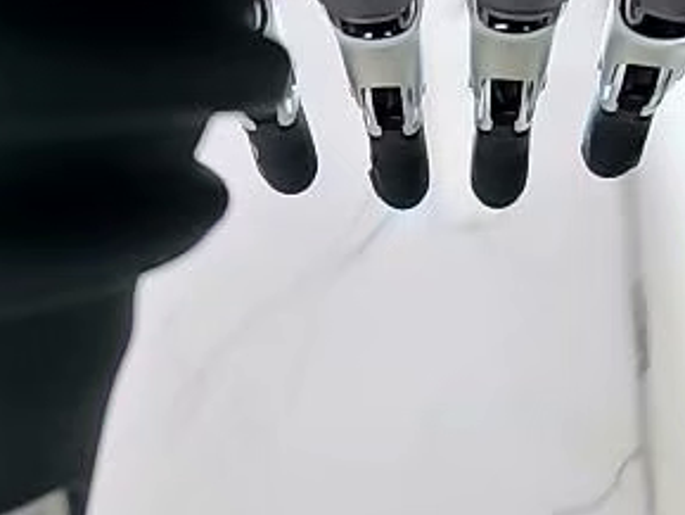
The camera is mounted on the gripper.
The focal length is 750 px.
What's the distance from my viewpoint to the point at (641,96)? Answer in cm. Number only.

16.1

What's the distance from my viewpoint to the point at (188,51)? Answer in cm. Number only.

6.5

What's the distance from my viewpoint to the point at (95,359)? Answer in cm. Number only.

7.9

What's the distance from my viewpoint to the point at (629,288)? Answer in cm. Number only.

79.3

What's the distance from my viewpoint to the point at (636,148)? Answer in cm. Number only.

18.5

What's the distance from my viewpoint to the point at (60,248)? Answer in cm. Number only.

6.4

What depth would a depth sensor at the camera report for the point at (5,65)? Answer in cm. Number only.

5.3

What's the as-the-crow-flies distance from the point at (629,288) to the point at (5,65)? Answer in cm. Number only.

81.5

